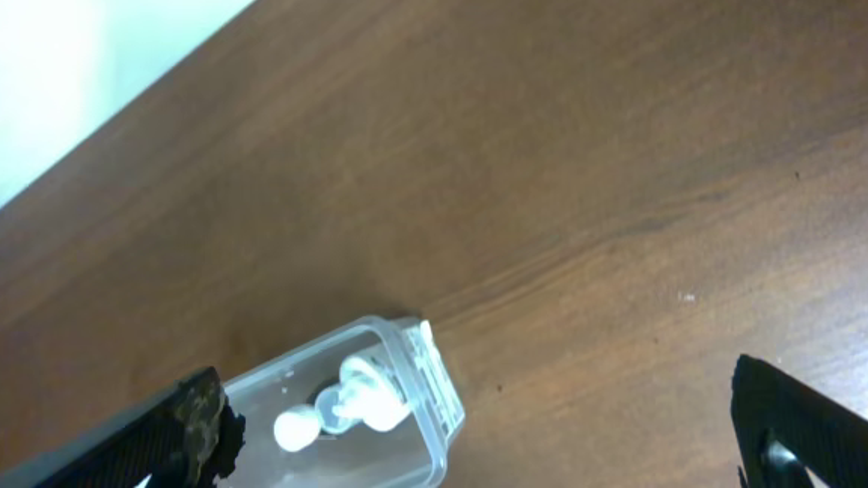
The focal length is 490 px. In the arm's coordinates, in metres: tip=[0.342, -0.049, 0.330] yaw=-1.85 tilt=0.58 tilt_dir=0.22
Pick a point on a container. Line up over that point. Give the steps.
Container: at (394, 458)
Where the gripper would land: (579, 282)
Offset right in the picture ~ -0.175 m
Offset up in the picture ~ -0.173 m
Picture right, in the arm's axes = (cos(yaw), sin(yaw)) = (cos(-1.85), sin(-1.85)) = (-0.276, -0.961)
Picture up, in the arm's axes = (-sin(yaw), cos(yaw)) = (0.961, -0.276)
Move = offset right * picture right + offset up * picture up = -0.175 * (-0.276, -0.961) + (-0.173) * (0.961, -0.276) = (-0.118, 0.216) m
New position = tip + move = (0.342, -0.049) + (-0.118, 0.216) = (0.224, 0.167) m
Distance to move = sqrt((-0.118)**2 + 0.216**2) = 0.246 m
Lined up already (within 0.02 m)? 0.246 >= 0.02, so no
